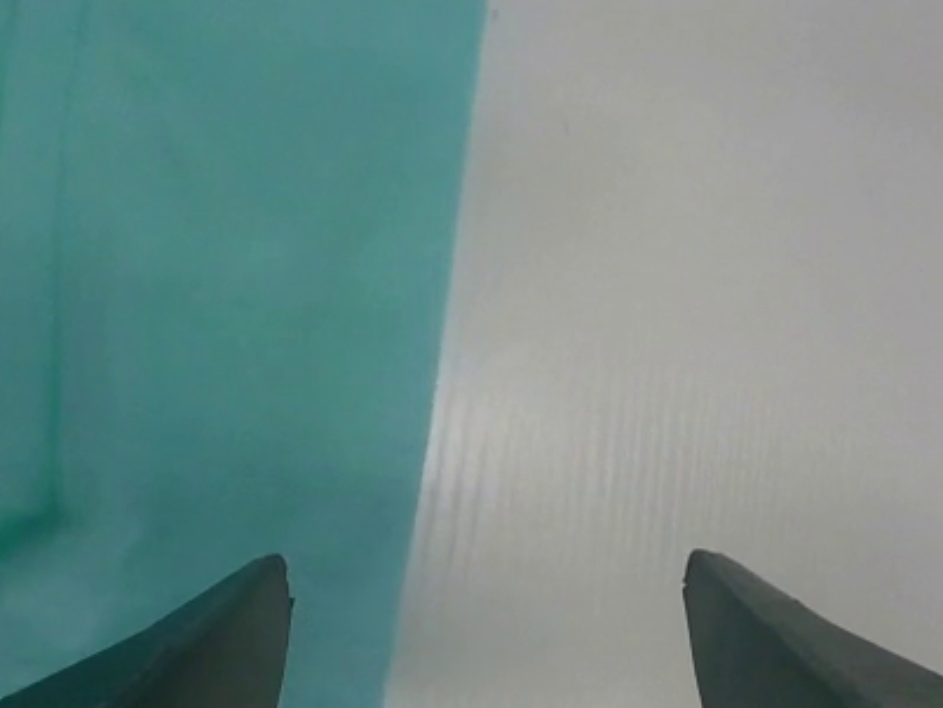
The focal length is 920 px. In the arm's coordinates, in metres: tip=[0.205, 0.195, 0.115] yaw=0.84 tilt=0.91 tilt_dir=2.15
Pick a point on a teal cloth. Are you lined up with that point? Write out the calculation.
Teal cloth: at (102, 191)
Where the gripper would land if it went straight down: (371, 533)
Offset right in the image ≈ -0.065 m
Offset up in the image ≈ 0.083 m
Image right, in the arm's axes = (cos(yaw), sin(yaw)) = (cos(0.84), sin(0.84)) = (0.667, 0.745)
Image up, in the arm's axes = (-sin(yaw), cos(yaw)) = (-0.745, 0.667)
Move = offset right · image right + offset up · image up = -0.065 · (0.667, 0.745) + 0.083 · (-0.745, 0.667) = (-0.105, 0.007) m
Goal = tip + move = (0.205, 0.195) + (-0.105, 0.007) = (0.100, 0.202) m
Length of the move = √((-0.105)² + 0.007²) = 0.105 m
Lined up (within 0.02 m)? 0.105 ≥ 0.02, so no
